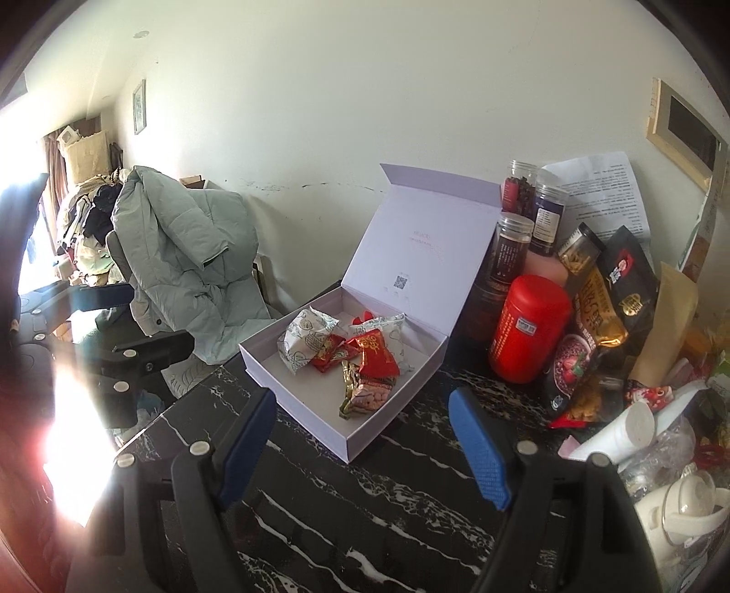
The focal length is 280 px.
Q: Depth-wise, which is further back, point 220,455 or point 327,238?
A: Point 327,238.
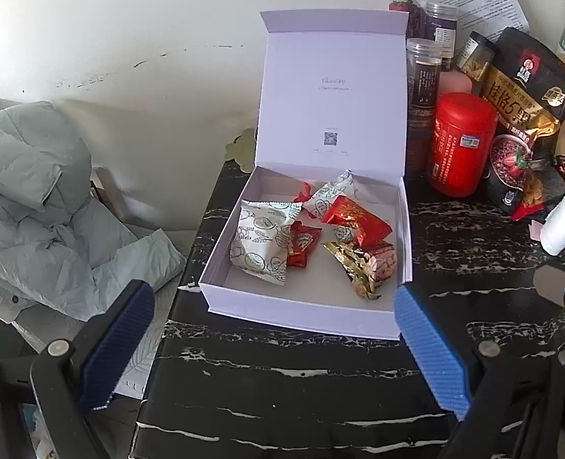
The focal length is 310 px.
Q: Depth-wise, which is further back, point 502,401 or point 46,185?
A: Point 46,185.
